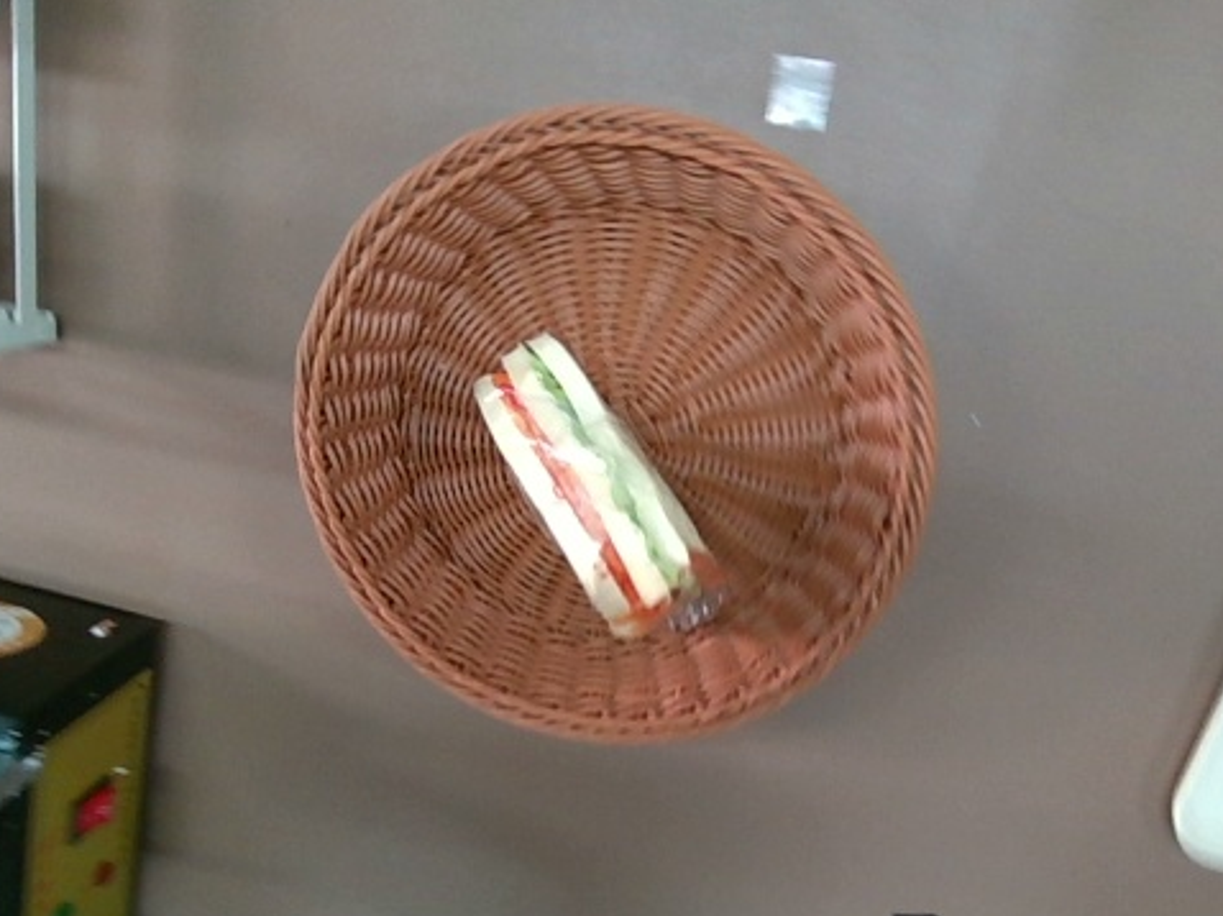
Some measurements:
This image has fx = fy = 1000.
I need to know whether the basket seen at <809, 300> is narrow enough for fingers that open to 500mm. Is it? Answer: yes
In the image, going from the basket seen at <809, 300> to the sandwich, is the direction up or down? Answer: down
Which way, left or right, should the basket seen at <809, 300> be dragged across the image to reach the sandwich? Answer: left
